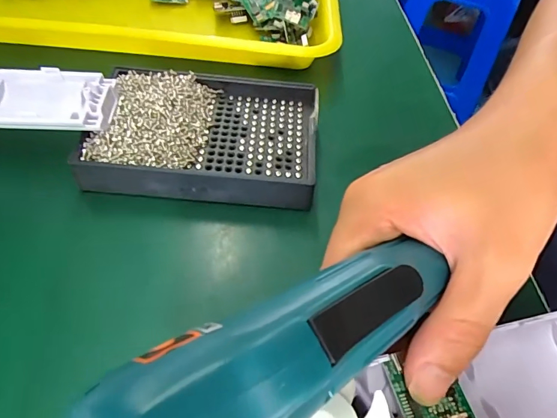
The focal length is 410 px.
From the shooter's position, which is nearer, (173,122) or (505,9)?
(173,122)

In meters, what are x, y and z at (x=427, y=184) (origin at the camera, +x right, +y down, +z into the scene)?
(0.059, -0.010, 0.161)

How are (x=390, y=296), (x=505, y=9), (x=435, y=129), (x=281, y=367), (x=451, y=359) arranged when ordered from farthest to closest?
(x=505, y=9), (x=435, y=129), (x=451, y=359), (x=390, y=296), (x=281, y=367)

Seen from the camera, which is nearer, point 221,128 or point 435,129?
point 221,128

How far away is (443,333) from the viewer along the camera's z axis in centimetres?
14.9

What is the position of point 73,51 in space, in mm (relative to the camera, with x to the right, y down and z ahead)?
(-158, -121, 314)

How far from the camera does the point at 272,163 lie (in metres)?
0.246

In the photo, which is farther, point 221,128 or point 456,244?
point 221,128

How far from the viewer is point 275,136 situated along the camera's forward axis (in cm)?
26.0

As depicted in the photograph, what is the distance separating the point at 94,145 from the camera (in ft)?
0.751

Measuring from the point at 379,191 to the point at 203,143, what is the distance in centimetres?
12.7

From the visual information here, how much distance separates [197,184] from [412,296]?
14.1 centimetres

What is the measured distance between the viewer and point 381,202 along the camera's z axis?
0.532 ft

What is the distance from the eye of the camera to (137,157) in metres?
0.230

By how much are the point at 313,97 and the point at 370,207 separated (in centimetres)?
13.8

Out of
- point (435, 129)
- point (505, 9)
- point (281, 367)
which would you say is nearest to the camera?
point (281, 367)

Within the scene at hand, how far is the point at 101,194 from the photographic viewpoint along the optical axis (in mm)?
238

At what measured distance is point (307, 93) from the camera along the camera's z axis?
0.279 m

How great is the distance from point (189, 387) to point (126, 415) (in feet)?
0.041

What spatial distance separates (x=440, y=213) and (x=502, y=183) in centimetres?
2.7

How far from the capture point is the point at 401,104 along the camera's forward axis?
12.53 inches

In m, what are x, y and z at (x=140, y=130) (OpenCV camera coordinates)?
(-0.081, -0.046, 0.239)

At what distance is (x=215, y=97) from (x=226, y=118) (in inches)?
0.81
